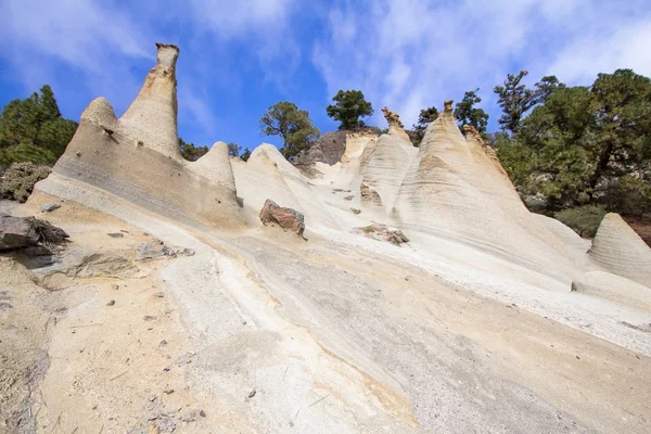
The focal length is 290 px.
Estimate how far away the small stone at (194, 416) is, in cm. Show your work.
Edge pixels: (180, 420), (203, 411)
Actual span ~ 17.4 cm
Span in pixels = sqrt((203 - 180)**2 + (420 - 411)**2) = 25 px
Depth = focal length * actual span / span in pixels = 290 * 17.4 / 25 = 201.8 cm
